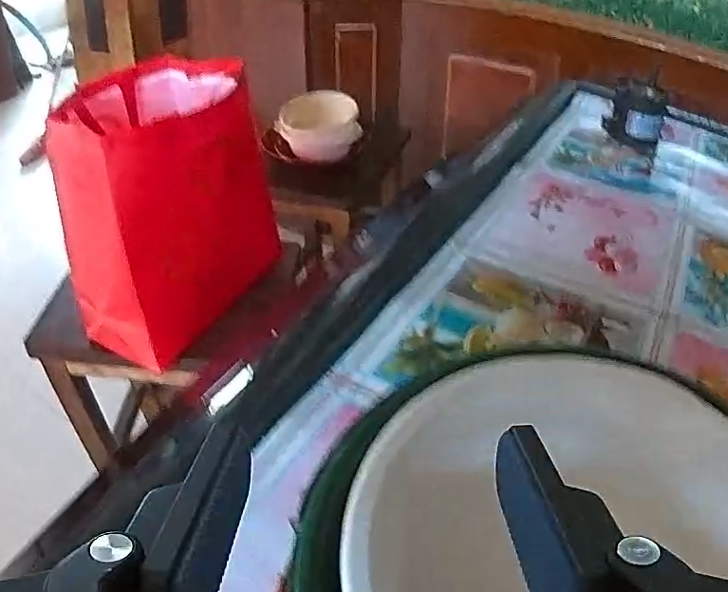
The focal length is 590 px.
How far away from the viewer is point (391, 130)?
118.4 cm

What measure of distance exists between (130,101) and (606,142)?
1.864 ft

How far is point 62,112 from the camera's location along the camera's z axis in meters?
0.563

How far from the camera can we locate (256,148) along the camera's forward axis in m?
0.648

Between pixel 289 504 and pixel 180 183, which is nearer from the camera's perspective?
pixel 289 504

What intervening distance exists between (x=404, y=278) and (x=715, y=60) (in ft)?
3.631

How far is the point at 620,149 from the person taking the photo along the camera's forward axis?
527 millimetres

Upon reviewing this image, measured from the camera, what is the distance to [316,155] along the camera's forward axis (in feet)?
3.341

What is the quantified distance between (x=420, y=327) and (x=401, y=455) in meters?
0.173

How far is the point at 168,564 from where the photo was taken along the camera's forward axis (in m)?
0.073

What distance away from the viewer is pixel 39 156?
2.206m

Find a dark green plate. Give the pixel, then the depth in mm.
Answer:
[326, 591], 125 mm

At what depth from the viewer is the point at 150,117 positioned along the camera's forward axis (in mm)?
690

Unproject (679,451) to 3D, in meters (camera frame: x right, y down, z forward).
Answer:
(0.105, 0.052, 0.170)

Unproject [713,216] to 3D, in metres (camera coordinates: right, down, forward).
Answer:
(0.296, -0.068, 0.432)

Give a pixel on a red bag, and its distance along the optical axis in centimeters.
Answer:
[160, 211], 54.0 centimeters

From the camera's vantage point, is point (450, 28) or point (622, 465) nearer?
point (622, 465)

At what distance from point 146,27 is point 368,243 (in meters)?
1.821

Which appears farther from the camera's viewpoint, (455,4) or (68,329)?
(455,4)
